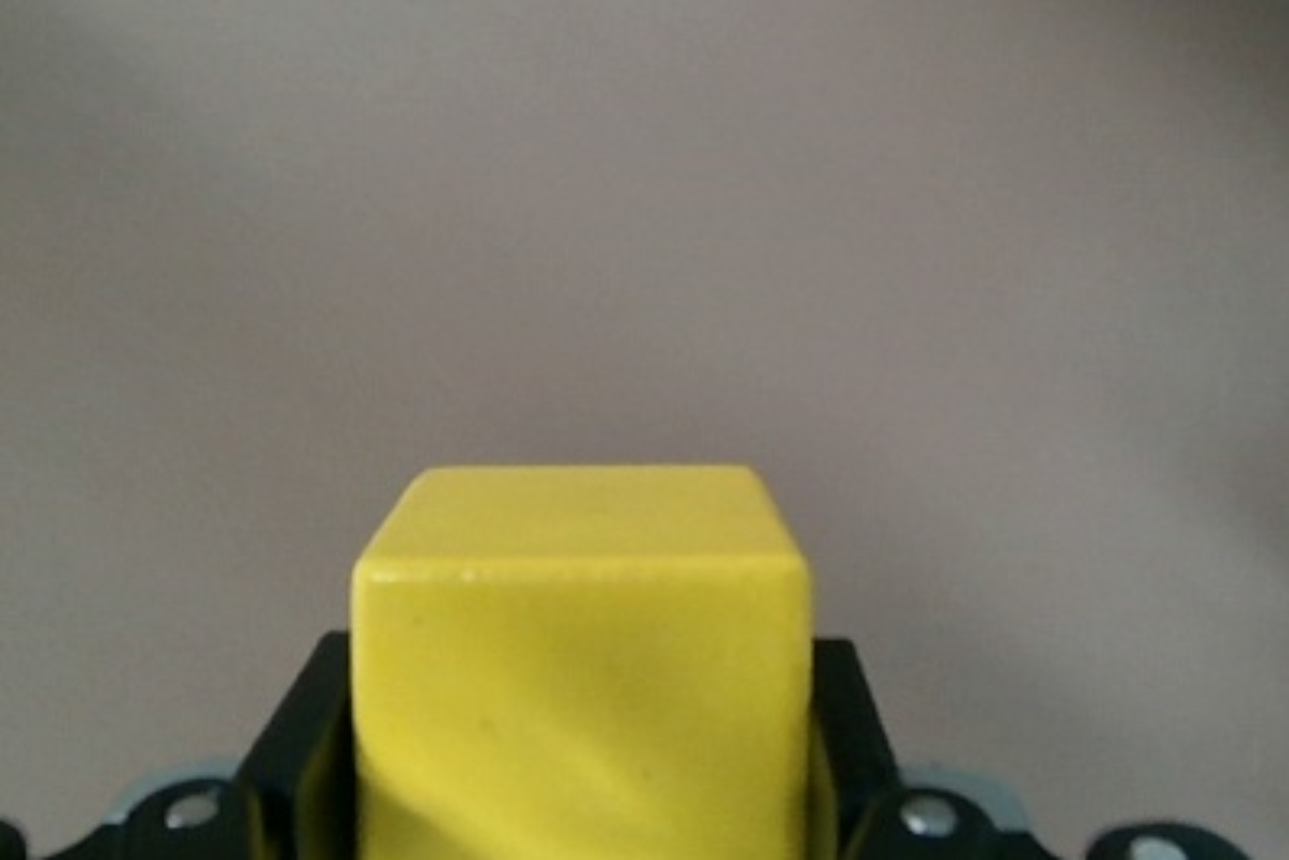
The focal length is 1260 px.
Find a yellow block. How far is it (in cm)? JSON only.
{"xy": [583, 635], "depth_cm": 13.6}
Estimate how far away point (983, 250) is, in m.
0.533
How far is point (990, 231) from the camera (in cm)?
53.3
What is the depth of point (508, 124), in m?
0.526
